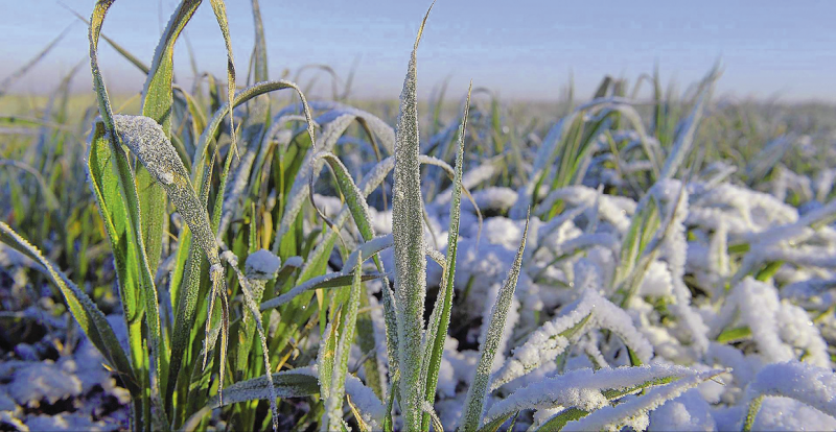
1. What's the z-distance of the green leaf seen at <262, 392> from the camera, in centimeters? Round it.
27 centimetres
2. Jaw opening for the green leaf seen at <262, 392>, in centimeters? Round it.
1 centimetre
